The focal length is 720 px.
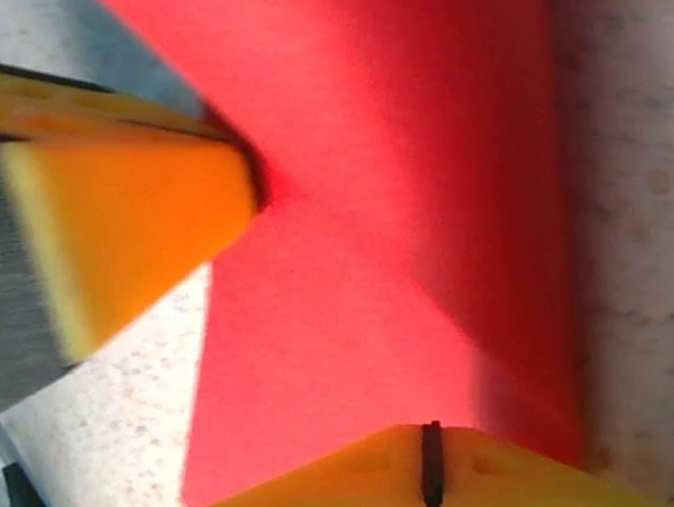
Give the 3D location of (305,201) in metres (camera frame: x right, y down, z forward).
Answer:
(-0.005, -0.009, 0.120)

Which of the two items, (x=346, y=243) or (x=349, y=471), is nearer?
(x=349, y=471)

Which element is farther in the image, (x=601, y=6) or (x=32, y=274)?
(x=32, y=274)

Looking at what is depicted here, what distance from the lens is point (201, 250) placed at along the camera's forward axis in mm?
124

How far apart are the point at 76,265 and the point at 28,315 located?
0.010 metres

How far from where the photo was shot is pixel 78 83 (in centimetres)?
14.6

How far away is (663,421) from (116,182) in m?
0.082

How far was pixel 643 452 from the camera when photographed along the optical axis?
7.8 cm

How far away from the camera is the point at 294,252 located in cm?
12.8

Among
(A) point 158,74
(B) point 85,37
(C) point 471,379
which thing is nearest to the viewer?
(C) point 471,379

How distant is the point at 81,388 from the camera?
0.306m

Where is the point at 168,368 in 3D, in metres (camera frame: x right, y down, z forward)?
(-0.046, 0.031, 0.207)

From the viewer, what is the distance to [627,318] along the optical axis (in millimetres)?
74

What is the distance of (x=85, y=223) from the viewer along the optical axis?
10.9 centimetres

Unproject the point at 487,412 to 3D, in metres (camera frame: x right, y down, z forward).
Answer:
(0.020, 0.021, 0.095)

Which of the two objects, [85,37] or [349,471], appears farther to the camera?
[85,37]

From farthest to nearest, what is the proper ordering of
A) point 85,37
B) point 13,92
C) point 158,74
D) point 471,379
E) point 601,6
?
point 85,37
point 158,74
point 13,92
point 471,379
point 601,6

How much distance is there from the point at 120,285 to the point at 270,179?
0.030 metres

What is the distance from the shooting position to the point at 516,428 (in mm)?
91

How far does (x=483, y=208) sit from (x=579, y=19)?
2.2 centimetres

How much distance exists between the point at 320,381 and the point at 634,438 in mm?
64

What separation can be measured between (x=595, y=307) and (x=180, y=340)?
13.5cm

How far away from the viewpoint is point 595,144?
7.1 cm
